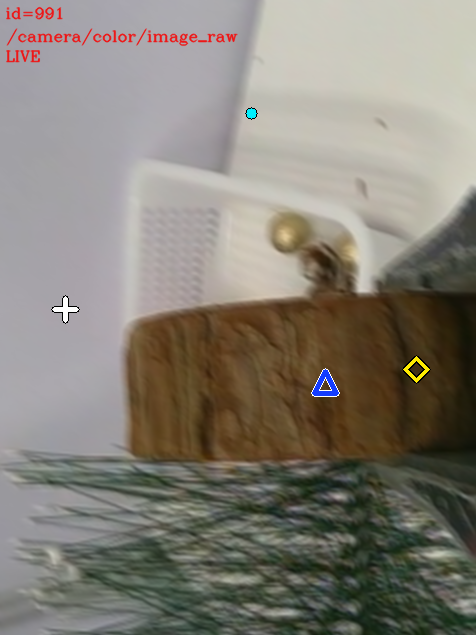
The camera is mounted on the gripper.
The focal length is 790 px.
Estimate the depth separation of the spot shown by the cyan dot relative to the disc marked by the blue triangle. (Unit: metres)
0.688 metres more distance.

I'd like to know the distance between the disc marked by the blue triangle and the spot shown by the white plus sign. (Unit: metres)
Best guess: 0.746 metres.

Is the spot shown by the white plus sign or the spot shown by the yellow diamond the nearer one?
It's the spot shown by the yellow diamond.

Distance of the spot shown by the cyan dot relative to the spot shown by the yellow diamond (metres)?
~0.722 metres

